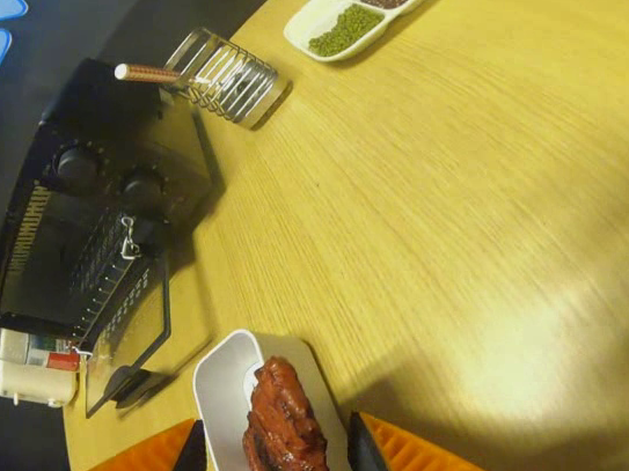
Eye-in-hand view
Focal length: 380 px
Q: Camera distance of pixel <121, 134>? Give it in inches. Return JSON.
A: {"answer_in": 11.1}
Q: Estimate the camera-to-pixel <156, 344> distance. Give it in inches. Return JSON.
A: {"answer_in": 10.3}
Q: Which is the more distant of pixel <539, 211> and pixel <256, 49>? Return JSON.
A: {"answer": "pixel <256, 49>"}
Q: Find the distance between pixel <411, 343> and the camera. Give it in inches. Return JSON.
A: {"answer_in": 6.8}
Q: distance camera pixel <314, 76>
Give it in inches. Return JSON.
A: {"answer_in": 12.5}
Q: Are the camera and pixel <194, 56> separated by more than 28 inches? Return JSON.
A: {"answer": false}
